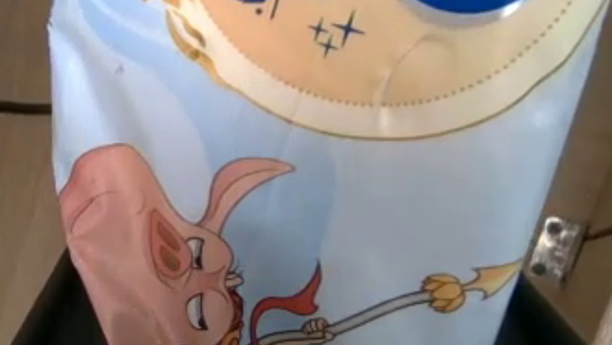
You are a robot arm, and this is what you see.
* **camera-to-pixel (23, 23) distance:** 247 mm
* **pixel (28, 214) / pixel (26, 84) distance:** 67 mm
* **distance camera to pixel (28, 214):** 285 mm
